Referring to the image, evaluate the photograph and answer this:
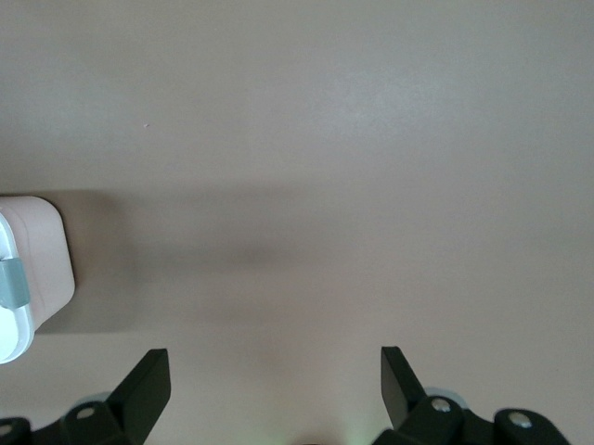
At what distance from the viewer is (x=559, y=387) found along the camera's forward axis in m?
0.617

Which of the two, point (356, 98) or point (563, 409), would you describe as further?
point (563, 409)

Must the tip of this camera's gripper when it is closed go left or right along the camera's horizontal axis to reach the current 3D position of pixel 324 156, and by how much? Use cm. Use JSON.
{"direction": "right", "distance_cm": 4.9}

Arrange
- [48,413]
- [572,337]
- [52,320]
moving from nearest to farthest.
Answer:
1. [572,337]
2. [52,320]
3. [48,413]

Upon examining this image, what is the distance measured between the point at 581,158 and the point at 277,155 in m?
0.451

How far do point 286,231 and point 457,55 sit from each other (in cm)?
35.7

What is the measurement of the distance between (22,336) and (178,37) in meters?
0.468

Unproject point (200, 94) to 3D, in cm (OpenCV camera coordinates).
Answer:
(-14.8, -19.4, 53.4)

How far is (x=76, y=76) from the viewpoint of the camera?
0.537m

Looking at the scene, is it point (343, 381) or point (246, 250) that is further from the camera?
point (343, 381)

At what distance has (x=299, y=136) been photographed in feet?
1.777

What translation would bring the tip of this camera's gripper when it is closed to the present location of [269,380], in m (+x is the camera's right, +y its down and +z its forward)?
(-0.043, 0.223, 0.481)

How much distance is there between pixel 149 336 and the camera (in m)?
0.635

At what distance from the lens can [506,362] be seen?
612 millimetres

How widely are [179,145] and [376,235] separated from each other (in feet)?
1.109

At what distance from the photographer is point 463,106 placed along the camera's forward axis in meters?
0.519

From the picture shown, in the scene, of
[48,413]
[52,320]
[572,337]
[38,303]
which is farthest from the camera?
[48,413]

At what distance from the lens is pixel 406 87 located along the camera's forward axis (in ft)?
1.697

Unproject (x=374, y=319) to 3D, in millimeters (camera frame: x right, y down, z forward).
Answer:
(127, 161, 605)

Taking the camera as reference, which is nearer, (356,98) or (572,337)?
(356,98)

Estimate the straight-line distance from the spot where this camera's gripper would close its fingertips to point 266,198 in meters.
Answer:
0.416

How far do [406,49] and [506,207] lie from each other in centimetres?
28.1

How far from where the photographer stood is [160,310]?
622 mm

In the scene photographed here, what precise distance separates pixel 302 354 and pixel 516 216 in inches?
16.40

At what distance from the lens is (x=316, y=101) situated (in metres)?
0.528

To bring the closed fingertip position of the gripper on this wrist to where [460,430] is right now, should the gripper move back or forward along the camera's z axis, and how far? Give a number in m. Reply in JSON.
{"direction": "back", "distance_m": 0.067}

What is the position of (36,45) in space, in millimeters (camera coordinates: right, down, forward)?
(-391, -266, 530)
